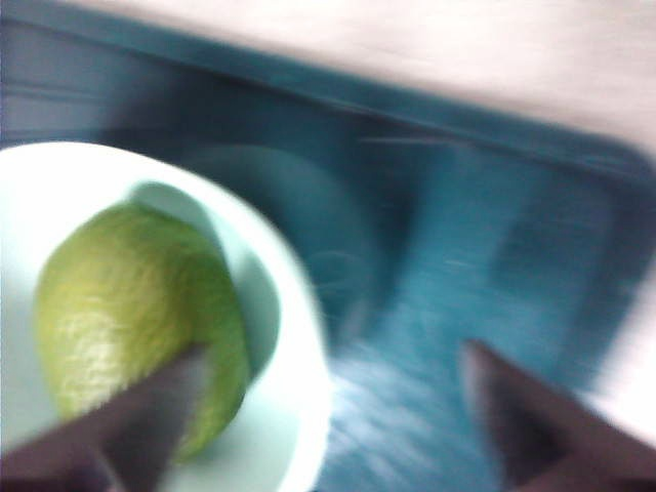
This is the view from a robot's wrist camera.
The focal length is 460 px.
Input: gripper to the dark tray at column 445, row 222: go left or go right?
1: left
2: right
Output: 2
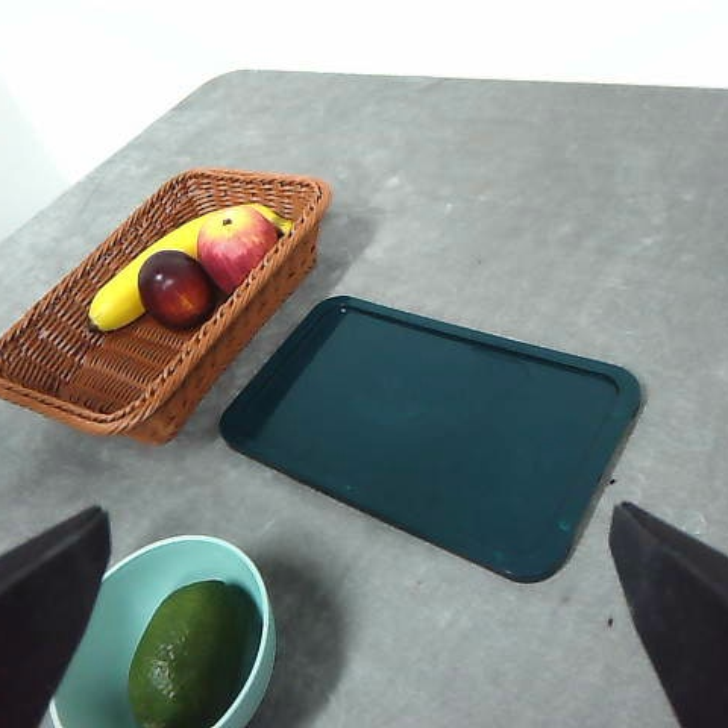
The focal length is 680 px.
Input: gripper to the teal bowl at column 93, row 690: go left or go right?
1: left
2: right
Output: 1
